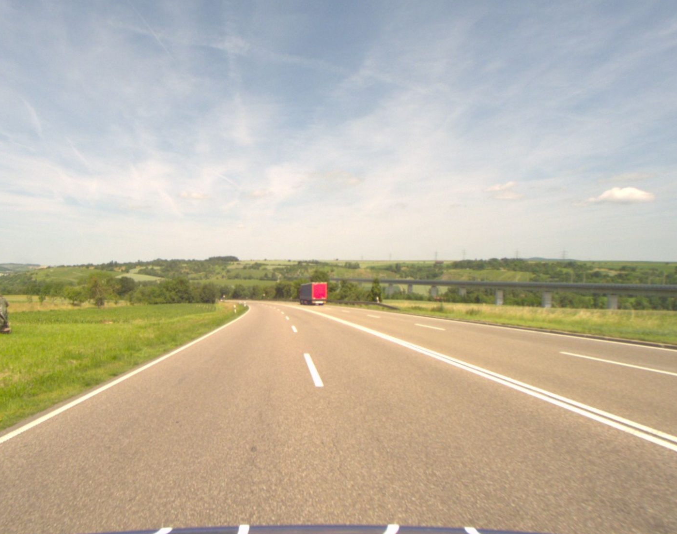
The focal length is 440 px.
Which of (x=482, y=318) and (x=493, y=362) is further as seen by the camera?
(x=482, y=318)

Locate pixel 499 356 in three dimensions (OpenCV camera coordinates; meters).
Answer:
(4.00, 2.40, 12.48)

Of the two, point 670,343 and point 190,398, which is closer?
point 190,398

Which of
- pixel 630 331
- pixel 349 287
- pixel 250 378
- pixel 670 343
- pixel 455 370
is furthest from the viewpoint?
pixel 349 287

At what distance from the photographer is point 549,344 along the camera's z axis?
15814 mm

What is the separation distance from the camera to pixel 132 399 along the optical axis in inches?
265

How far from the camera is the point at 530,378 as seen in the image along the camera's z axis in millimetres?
9363

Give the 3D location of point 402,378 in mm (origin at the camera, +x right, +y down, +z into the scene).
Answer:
(1171, 2231, 9042)

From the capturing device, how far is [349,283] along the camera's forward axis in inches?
3125

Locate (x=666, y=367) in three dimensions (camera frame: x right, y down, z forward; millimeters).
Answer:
(6868, 2269, 11173)

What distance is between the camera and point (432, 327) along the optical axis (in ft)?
75.2

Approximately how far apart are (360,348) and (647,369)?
657cm

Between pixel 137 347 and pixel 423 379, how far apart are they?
9652 mm

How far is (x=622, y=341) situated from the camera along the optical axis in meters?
15.7

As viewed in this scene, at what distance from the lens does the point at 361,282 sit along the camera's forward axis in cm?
7882

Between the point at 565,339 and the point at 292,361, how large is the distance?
1084 cm

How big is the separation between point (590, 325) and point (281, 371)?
15545 mm

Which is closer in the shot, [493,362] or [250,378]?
[250,378]

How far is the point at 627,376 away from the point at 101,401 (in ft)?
32.5

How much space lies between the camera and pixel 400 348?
13.9 meters

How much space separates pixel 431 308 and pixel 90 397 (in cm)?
3453

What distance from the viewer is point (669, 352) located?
13.7 metres

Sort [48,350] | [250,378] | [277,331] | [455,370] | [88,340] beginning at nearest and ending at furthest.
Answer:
[250,378] < [455,370] < [48,350] < [88,340] < [277,331]
